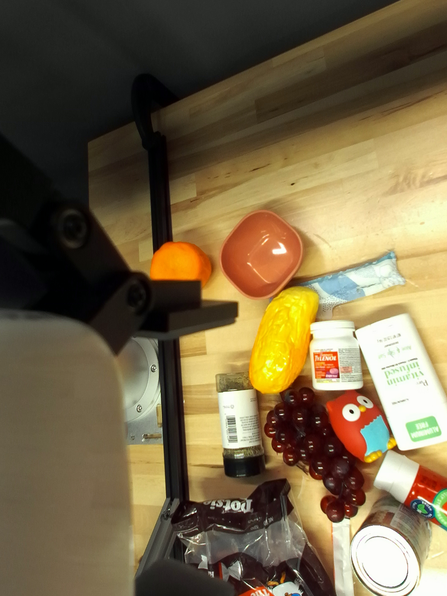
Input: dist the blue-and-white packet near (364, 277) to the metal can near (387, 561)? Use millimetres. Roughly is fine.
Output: 246
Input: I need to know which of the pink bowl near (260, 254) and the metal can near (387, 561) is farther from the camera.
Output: pink bowl
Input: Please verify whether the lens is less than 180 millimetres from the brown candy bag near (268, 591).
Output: no
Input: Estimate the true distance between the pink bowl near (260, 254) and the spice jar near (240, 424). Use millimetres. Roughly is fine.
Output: 192
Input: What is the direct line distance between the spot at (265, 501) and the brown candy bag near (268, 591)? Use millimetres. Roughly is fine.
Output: 82
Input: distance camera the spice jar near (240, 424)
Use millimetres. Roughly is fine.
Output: 475
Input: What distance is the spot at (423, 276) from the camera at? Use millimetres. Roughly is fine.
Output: 441
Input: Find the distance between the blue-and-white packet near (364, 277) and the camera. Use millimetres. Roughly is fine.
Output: 455
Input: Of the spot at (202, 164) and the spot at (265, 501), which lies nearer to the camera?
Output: spot at (265, 501)
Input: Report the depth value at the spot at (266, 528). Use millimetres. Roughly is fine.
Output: 430
